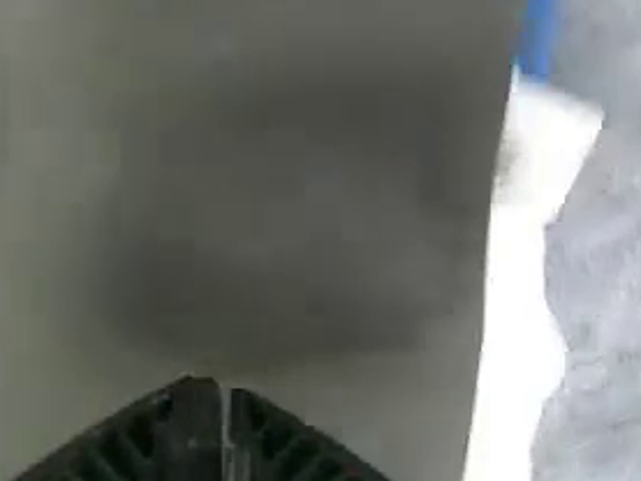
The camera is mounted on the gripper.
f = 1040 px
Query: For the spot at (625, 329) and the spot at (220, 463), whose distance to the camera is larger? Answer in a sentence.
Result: The more distant is the spot at (625, 329).
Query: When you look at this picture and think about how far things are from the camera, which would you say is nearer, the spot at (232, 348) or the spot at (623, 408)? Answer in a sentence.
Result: The spot at (232, 348) sits closer.
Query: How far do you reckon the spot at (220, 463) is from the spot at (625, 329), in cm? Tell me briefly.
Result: Around 12.2 centimeters, point to point.
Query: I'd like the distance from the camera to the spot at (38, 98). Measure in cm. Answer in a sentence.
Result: That's 17.0 centimeters.
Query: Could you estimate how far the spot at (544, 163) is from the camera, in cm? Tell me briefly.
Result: 19.2 centimeters.
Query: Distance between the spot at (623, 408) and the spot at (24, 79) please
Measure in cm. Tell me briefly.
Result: Approximately 14.1 centimeters.
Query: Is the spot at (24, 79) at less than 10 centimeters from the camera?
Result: No
